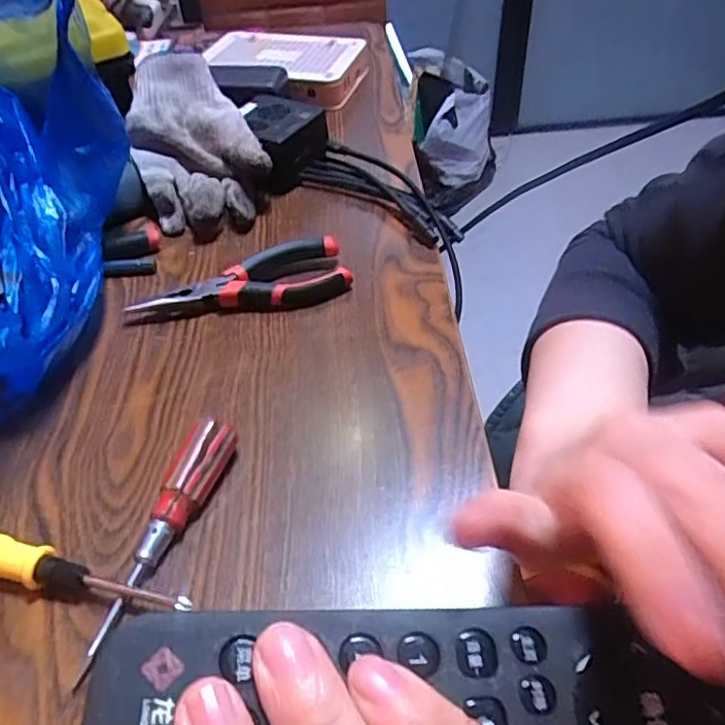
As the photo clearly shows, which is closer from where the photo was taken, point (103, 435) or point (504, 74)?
point (103, 435)

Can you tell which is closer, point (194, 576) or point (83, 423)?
point (194, 576)

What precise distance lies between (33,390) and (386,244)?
0.899 feet

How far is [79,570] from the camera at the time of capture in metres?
0.302

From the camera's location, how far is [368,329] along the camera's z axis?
17.00 inches

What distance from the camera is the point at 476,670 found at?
13.0 cm

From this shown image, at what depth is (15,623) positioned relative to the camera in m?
0.299

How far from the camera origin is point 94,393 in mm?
399

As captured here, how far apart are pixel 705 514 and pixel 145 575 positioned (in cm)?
27.0

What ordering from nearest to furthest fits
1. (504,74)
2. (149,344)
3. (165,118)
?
(149,344) → (165,118) → (504,74)

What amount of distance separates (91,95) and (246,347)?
226 mm

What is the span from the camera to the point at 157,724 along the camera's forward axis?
4.64 inches

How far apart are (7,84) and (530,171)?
156.0cm

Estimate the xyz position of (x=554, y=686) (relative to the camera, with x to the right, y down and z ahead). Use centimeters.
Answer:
(4.0, 6.8, 12.9)

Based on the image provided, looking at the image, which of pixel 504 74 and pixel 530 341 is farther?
pixel 504 74

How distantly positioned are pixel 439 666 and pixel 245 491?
0.233 meters

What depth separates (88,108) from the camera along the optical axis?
0.464m

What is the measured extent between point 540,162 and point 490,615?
1.827 m

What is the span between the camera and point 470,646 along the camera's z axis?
133mm

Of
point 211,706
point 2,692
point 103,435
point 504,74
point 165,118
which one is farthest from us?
point 504,74

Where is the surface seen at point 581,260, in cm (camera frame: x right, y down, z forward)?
(12.0, -5.6, 33.8)

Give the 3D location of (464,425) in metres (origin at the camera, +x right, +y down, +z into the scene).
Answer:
(0.061, 0.038, 0.369)

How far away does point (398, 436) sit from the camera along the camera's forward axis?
14.43 inches
